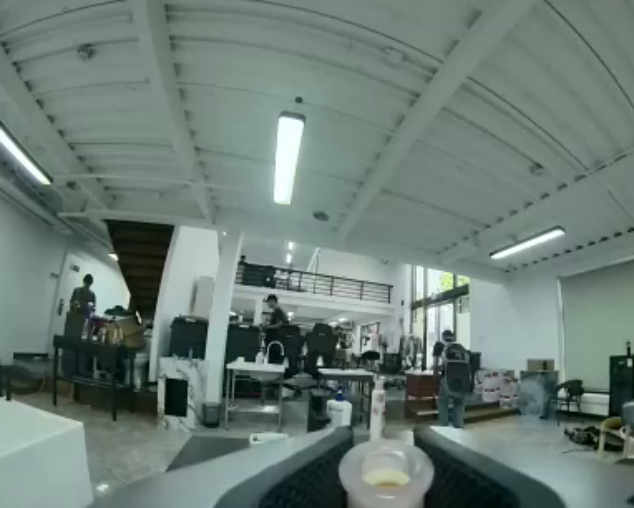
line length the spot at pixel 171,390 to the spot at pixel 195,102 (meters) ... 2.95
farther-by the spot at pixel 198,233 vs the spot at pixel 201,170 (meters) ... 1.58
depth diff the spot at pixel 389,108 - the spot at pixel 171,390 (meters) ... -0.63
